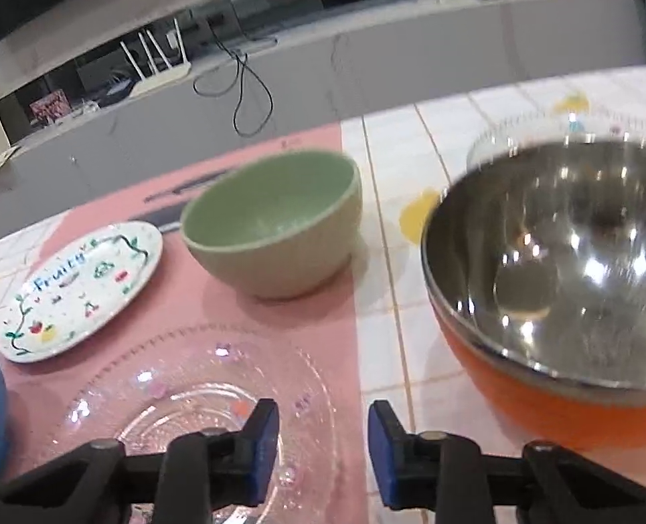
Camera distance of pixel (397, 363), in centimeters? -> 22.5 centimetres
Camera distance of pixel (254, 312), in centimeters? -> 28.1 centimetres
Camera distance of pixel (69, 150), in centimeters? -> 140.2 centimetres
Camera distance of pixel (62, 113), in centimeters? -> 156.7 centimetres
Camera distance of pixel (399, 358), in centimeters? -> 22.7 centimetres
